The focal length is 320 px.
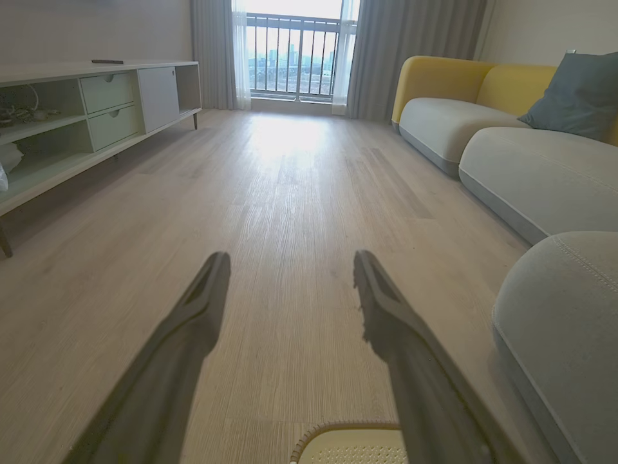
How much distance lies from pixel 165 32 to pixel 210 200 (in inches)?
78.21

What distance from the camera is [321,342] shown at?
74.8 cm

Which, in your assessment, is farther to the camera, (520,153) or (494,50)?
(494,50)

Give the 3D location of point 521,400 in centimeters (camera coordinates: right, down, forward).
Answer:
(43.8, 34.8, 65.5)

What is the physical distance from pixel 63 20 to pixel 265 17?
225.6cm

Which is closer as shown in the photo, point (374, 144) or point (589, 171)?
point (589, 171)

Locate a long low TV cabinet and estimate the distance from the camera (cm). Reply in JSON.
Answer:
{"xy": [38, 122], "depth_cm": 103.1}

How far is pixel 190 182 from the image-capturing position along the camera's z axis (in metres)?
1.53

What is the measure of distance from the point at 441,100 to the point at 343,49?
146.7 cm

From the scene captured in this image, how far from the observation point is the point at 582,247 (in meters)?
0.54

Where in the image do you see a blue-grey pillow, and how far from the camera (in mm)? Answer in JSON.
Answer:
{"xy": [586, 90], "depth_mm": 1447}

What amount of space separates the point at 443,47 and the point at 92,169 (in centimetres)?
345.7

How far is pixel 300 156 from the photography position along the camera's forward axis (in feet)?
6.70

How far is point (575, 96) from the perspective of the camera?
1489 millimetres

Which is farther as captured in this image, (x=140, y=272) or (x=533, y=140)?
(x=533, y=140)

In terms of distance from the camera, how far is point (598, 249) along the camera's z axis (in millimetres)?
520

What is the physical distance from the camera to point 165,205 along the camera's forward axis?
130.1 cm

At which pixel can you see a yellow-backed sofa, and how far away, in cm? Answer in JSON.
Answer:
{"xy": [531, 135], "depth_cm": 139.4}

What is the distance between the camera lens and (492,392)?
26.28 inches

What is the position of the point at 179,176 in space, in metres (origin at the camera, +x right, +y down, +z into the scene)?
(-0.658, -0.280, 1.582)

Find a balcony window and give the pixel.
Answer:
(293, 51)
